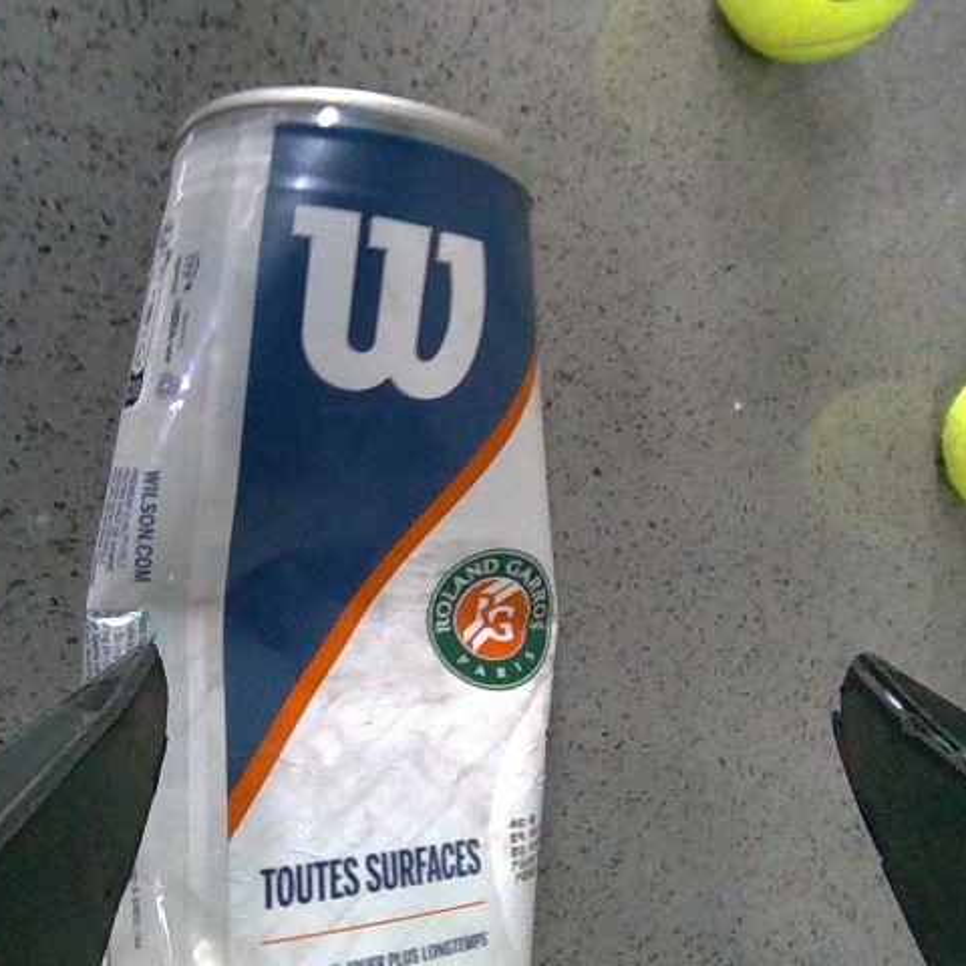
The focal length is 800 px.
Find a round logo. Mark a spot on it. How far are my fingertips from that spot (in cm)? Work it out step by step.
Where the fingertips would meet: at (488, 672), depth ≈ 10.0 cm
Round logo: at (494, 602), depth ≈ 14.7 cm
Forward = object depth − fingertip depth = 14.7 − 10.0 = 4.7 cm
Right of the fingertips ≈ 0.5 cm
Down from the fingertips ≈ -0.2 cm
Straight-line distance = √(forward² + right² + down²) = √(4.7² + 0.5² + (-0.2)²) = 4.7 cm
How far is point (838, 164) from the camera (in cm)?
30.8
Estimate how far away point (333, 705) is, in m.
0.133
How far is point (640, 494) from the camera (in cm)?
24.9
